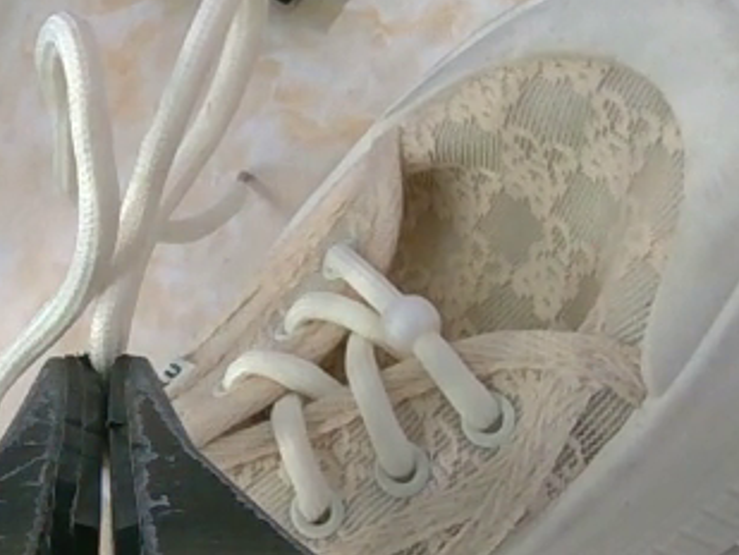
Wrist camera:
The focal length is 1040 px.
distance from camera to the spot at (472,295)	201 millimetres
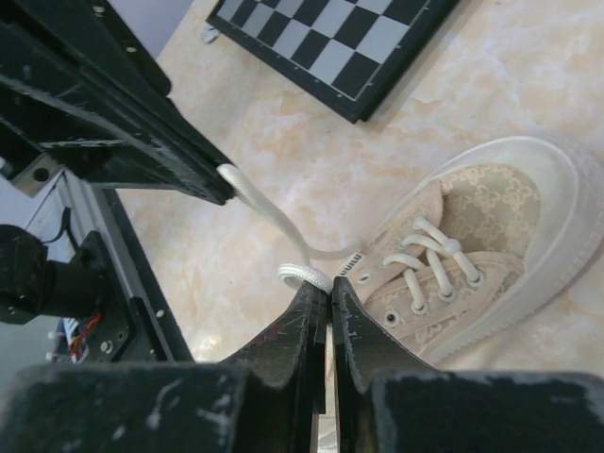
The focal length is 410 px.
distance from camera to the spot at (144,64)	184 millimetres
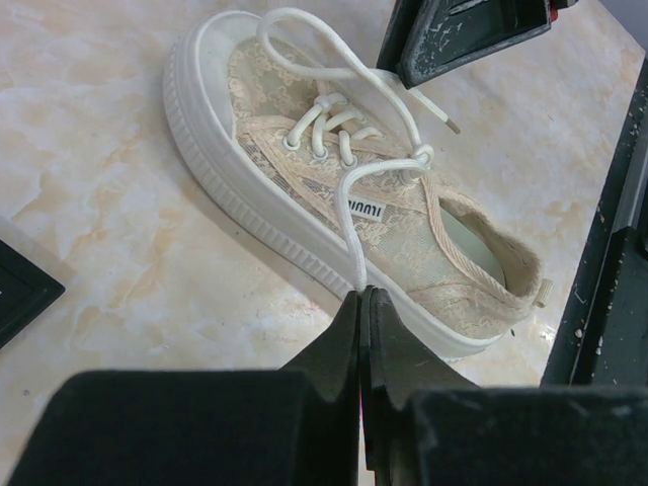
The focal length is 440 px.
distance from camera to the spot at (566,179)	393 millimetres
